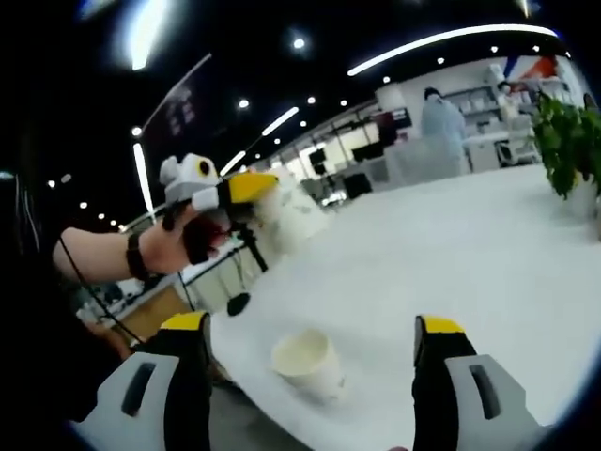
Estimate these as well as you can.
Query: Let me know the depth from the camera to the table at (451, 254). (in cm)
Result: 38 centimetres
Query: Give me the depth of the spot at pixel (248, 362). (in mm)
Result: 326 millimetres
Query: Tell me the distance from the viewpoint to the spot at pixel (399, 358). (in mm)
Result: 223 millimetres
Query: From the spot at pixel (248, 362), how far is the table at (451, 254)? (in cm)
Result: 50 centimetres
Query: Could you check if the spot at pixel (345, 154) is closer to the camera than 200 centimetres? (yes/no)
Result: no
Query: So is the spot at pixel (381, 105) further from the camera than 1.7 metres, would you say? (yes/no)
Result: yes
